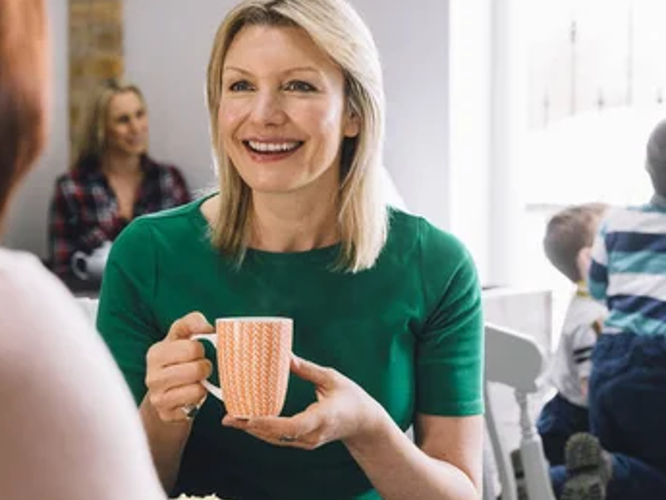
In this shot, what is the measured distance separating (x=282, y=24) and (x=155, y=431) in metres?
0.55

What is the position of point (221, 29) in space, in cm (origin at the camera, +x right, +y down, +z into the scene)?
(-15, -30, 163)

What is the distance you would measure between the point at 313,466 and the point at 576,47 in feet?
10.7

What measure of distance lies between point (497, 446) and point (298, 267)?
1106 mm

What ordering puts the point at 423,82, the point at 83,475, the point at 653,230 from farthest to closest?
the point at 423,82
the point at 653,230
the point at 83,475

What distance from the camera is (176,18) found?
4751 millimetres

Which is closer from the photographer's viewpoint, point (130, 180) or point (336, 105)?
point (336, 105)

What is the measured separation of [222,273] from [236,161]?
15 centimetres

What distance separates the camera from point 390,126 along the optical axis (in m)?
4.38

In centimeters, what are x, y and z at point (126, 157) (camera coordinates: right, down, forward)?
(-76, -34, 449)

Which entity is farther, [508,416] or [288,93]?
[508,416]

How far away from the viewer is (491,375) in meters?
2.41

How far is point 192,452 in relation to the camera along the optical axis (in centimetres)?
153

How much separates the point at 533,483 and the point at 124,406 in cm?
213

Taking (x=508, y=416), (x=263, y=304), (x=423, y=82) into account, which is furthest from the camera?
(x=423, y=82)

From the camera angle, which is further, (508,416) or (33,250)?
(33,250)

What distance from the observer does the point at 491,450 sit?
2629 mm

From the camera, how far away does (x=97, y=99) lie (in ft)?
14.6

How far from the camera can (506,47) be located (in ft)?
15.0

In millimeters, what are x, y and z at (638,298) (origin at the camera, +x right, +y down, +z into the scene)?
(722, 114, 2936)

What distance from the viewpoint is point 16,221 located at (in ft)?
15.7

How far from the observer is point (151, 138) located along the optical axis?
482 centimetres

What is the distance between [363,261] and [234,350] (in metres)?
0.44
